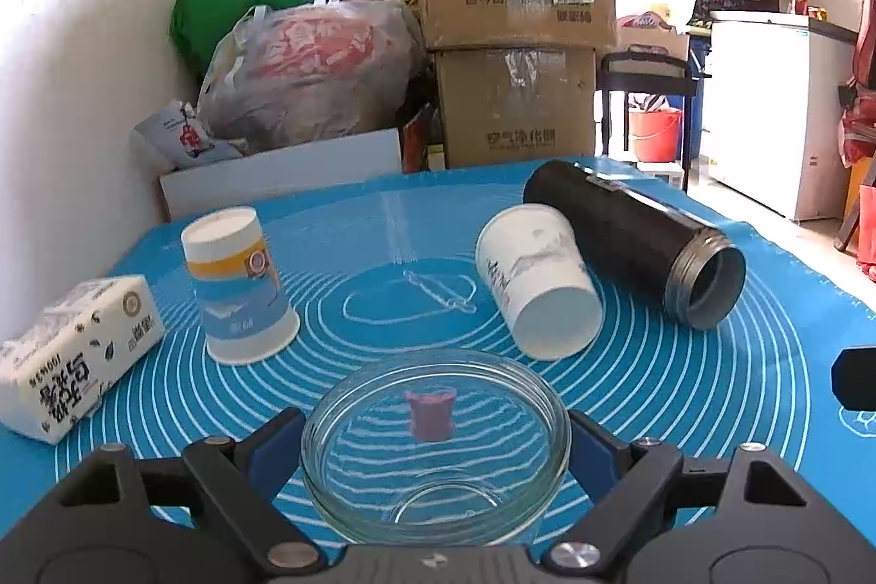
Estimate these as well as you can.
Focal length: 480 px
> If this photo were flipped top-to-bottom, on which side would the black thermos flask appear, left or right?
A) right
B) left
A
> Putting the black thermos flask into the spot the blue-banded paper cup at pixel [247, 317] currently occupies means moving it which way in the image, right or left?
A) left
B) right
A
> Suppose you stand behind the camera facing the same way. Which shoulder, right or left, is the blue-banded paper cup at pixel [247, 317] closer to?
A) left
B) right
A
